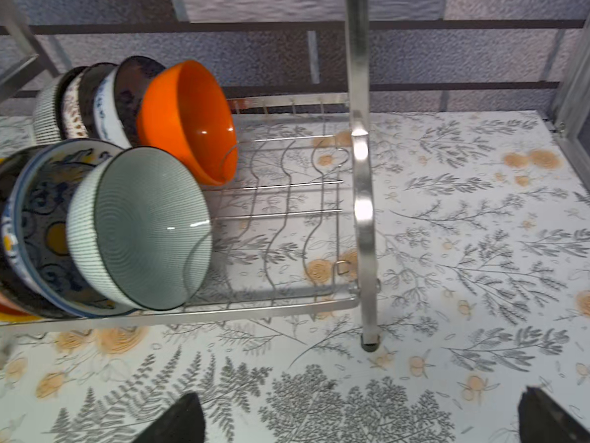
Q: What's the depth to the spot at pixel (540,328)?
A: around 25.9 centimeters
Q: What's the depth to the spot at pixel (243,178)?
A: around 44.2 centimeters
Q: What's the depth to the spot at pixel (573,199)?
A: around 34.2 centimeters
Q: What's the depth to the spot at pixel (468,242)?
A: around 32.8 centimeters
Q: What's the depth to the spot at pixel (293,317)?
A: around 30.8 centimeters
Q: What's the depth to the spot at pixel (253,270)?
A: around 34.9 centimeters
